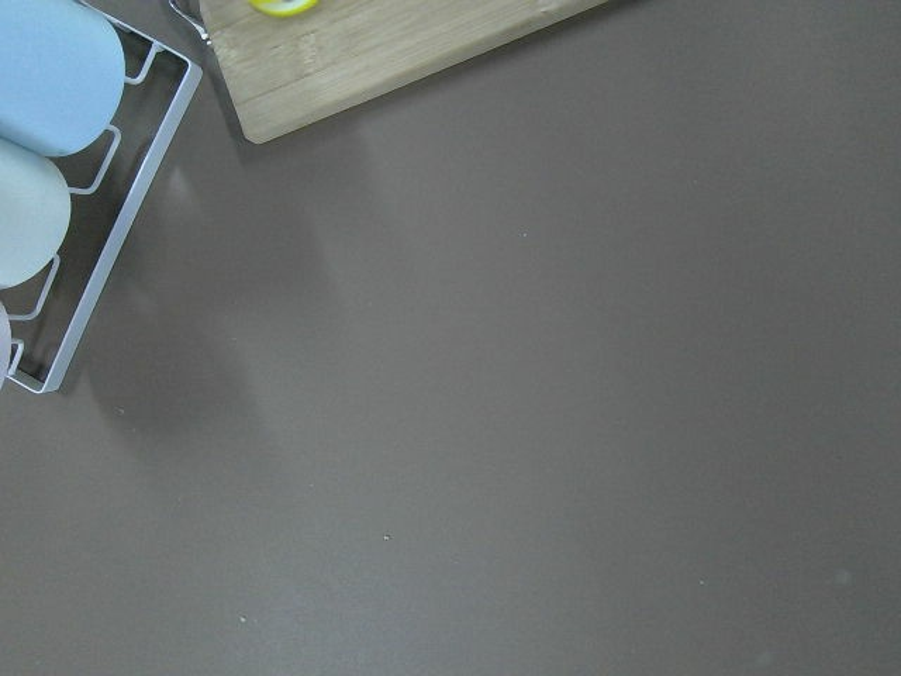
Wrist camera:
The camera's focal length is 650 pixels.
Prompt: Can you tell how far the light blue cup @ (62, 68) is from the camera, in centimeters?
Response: Roughly 29.2 centimetres

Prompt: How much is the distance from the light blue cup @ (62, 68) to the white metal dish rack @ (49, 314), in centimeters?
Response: Roughly 18.0 centimetres

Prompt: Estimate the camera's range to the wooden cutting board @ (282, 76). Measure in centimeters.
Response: Roughly 37.1 centimetres

